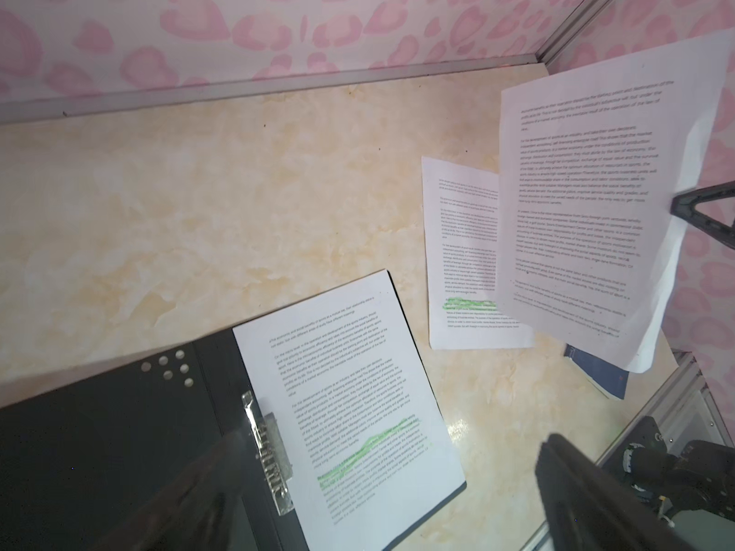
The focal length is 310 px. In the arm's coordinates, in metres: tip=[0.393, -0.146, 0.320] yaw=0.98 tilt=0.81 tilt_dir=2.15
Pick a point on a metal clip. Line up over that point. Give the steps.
Metal clip: at (269, 442)
Going straight down, the gripper lands at: (290, 388)
Gap right in the picture ≈ -0.019 m
Gap up in the picture ≈ -0.055 m
Picture right, in the arm's axes = (cos(yaw), sin(yaw)) = (cos(0.98), sin(0.98)) = (0.557, 0.830)
Picture up, in the arm's axes = (-sin(yaw), cos(yaw)) = (-0.830, 0.557)
Move = gap right × picture right + gap up × picture up = -0.019 × (0.557, 0.830) + (-0.055) × (-0.830, 0.557) = (0.035, -0.046) m
New position = tip + move = (0.393, -0.146) + (0.035, -0.046) = (0.428, -0.192) m
Distance to move = √(0.035² + (-0.046)²) = 0.058 m
Lined up already (within 0.02 m)? 0.058 ≥ 0.02, so no
